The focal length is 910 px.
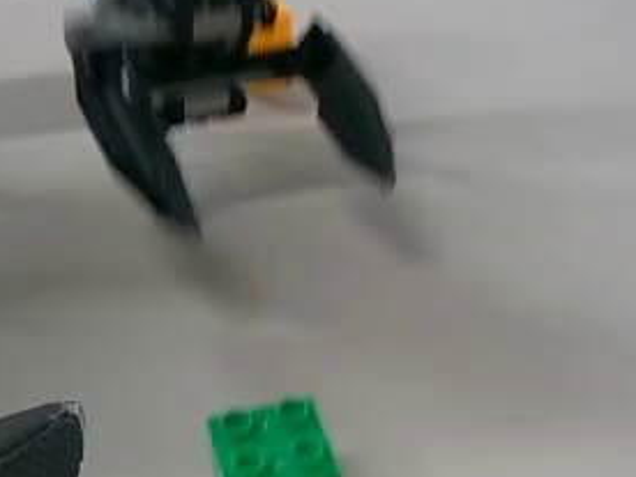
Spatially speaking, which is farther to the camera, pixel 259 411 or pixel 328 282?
pixel 328 282

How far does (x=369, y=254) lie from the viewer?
359mm

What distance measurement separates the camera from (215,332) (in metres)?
0.320

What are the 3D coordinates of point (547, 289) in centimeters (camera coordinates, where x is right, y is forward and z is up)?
(8.6, 34.3, -1.9)

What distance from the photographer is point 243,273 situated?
1.144 ft

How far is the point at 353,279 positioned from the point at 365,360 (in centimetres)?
4.5

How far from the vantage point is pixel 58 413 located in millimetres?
94

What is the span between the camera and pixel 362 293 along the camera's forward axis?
33.9cm

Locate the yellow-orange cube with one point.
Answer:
(275, 31)

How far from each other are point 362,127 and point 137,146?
0.087 meters

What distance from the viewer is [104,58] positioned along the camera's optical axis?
34.6 cm

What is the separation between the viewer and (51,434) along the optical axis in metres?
0.089

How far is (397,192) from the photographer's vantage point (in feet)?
1.299

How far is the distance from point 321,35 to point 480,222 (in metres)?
0.099

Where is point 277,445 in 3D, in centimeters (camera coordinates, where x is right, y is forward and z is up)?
(-1.0, 23.5, -5.4)

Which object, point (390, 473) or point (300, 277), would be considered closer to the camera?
point (390, 473)

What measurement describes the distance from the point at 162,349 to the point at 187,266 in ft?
0.156
